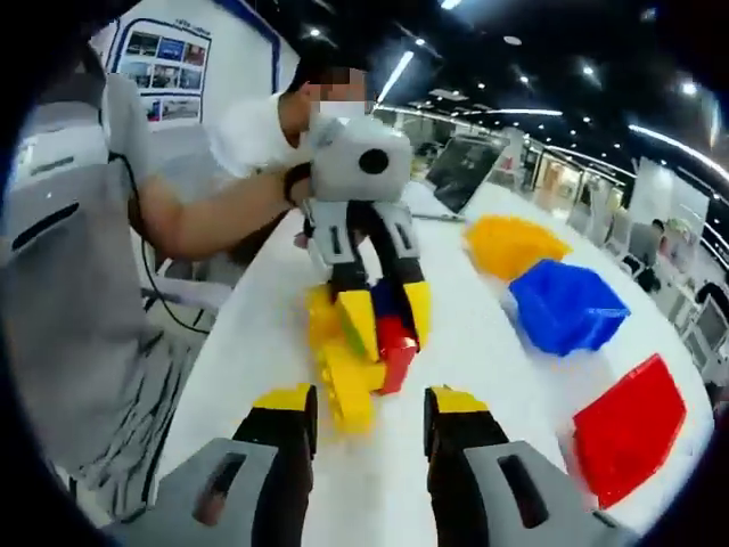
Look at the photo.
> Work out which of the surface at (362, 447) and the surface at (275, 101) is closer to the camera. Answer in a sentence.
It's the surface at (362, 447).
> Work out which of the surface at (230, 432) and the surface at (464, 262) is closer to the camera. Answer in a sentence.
It's the surface at (230, 432).
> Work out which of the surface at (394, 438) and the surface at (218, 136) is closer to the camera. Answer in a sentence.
It's the surface at (394, 438).
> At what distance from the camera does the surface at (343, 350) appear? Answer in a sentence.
The depth is 15.9 cm.
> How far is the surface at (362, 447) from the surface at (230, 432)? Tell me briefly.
10.2 cm or so.
